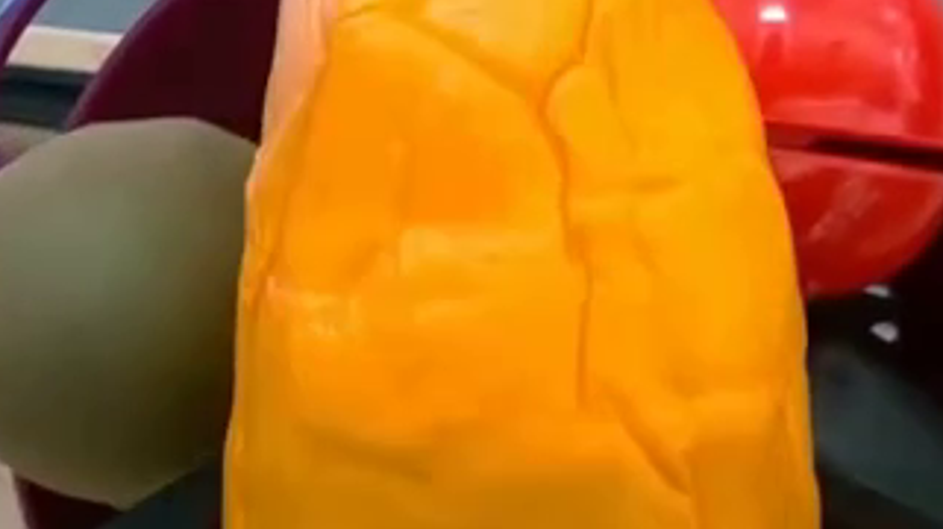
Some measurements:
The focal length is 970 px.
If the red ball near [829, 54] and the brown kiwi near [95, 307] got mixed up and traded places, where would the brown kiwi near [95, 307] sit relative to the red ball near [829, 54] afterward, right or left?
a: right b: left
a
If this photo were turned upside down, would the brown kiwi near [95, 307] show up to the left or right of the red ball near [829, 54]?
a: left b: right
b
